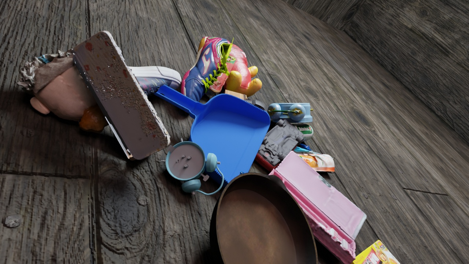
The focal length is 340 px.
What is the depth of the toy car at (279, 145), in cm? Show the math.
Opposite edges: (258, 163), (295, 126)
True size parallel to the image plane ≈ 13.4 cm
Apparent size = sqrt((295 - 258)^2 + (163 - 126)^2) = 52 px
Distance from the camera = focal length * true size / apparent size = 340 * 13.4 / 52 = 87.6 cm
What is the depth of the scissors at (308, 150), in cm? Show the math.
Opposite edges: (293, 150), (331, 156)
True size parallel to the image plane ≈ 10.6 cm
Apparent size = sqrt((331 - 293)^2 + (156 - 150)^2) = 38 px
Distance from the camera = focal length * true size / apparent size = 340 * 10.6 / 38 = 94.8 cm
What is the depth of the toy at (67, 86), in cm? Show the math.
Opposite edges: (59, 50), (100, 132)
True size parallel to the image plane ≈ 16.5 cm
Apparent size = sqrt((100 - 59)^2 + (132 - 50)^2) = 92 px
Distance from the camera = focal length * true size / apparent size = 340 * 16.5 / 92 = 61.0 cm
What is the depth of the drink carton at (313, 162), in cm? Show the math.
Opposite edges: (297, 154), (334, 171)
True size parallel to the image plane ≈ 11.3 cm
Apparent size = sqrt((334 - 297)^2 + (171 - 154)^2) = 41 px
Distance from the camera = focal length * true size / apparent size = 340 * 11.3 / 41 = 93.7 cm
